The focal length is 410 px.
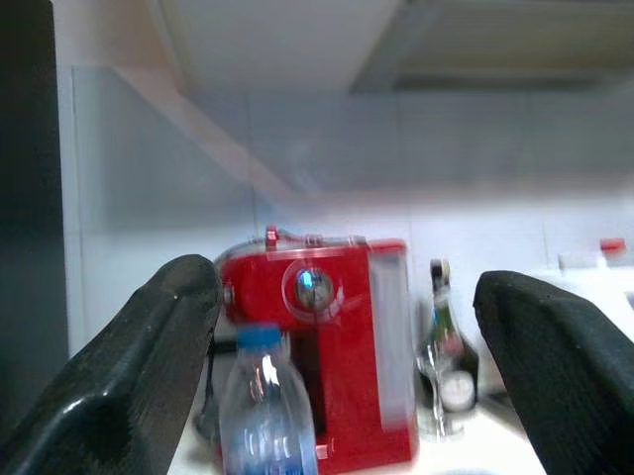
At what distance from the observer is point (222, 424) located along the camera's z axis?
0.820 feet

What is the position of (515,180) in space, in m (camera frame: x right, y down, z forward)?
(0.399, -0.115, 0.821)

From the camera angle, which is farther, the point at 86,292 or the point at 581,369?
the point at 86,292

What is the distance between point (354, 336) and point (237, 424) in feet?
0.829

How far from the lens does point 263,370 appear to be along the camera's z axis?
25.6 cm

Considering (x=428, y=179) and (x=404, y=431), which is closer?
(x=404, y=431)

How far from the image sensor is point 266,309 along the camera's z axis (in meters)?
0.459

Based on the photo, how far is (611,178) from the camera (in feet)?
2.818

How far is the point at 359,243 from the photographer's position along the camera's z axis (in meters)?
0.501

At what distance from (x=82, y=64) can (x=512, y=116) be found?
0.801m

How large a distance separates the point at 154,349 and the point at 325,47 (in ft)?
1.907

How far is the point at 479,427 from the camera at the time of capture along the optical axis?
0.563 meters

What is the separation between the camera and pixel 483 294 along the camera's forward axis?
0.316 ft

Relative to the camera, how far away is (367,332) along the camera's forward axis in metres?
0.481

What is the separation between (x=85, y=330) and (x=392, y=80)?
648mm

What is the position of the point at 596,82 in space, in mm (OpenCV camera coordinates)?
(580, -323, 840)

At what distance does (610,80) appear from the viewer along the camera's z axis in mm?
840

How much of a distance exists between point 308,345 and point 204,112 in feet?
1.380

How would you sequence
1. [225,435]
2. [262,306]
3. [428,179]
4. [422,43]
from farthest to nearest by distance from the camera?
[428,179], [422,43], [262,306], [225,435]

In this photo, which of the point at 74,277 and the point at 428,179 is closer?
the point at 74,277

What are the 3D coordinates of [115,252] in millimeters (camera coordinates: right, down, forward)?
(-317, 25, 625)

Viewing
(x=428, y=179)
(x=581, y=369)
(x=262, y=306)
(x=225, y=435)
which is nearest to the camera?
(x=581, y=369)

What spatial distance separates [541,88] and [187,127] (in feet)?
2.350
